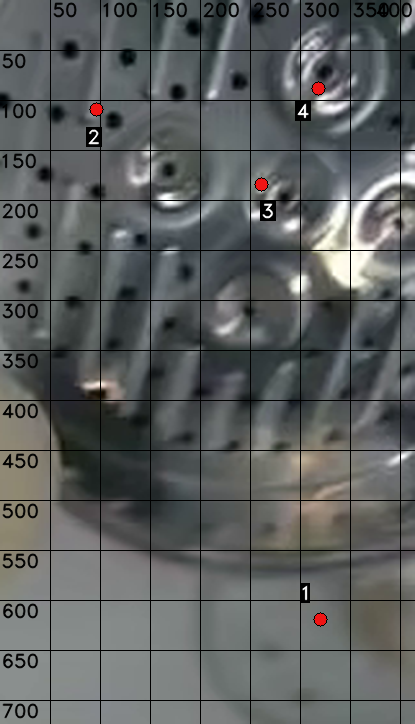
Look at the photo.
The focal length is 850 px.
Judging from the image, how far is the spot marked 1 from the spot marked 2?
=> Around 0.425 meters.
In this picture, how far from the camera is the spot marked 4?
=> Around 0.367 meters.
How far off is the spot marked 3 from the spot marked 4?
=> Around 0.043 meters.
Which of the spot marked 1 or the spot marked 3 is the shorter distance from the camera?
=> The spot marked 3.
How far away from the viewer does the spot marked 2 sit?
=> Around 0.356 meters.
